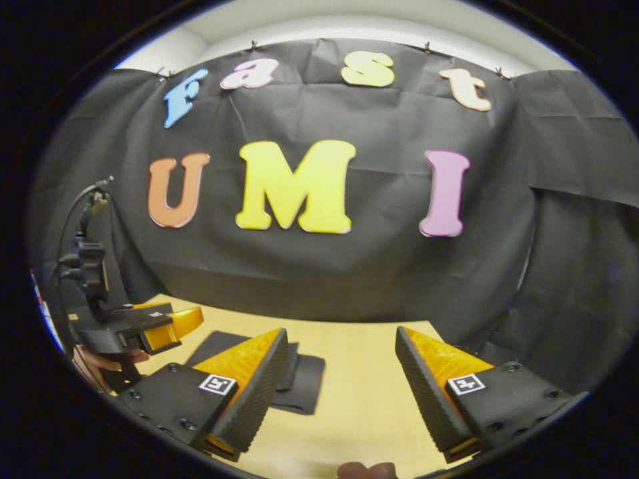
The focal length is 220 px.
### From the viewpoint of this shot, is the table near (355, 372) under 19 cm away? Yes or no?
no

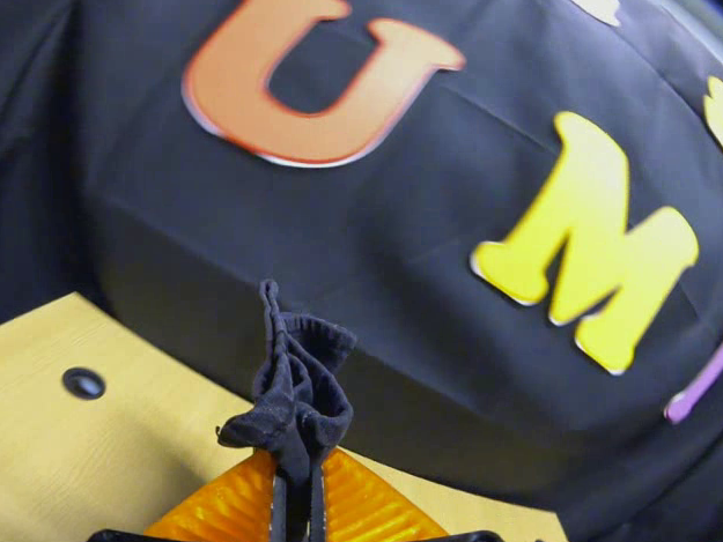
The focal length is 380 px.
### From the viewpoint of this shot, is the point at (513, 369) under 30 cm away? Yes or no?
no

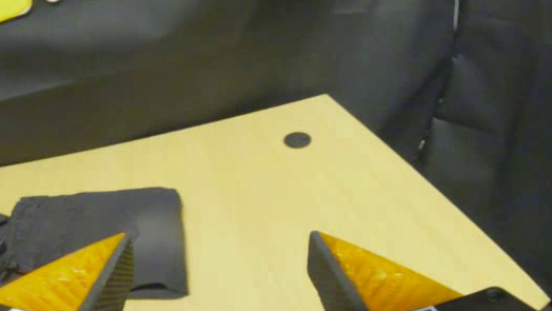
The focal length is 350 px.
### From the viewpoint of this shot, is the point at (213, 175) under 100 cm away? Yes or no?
yes

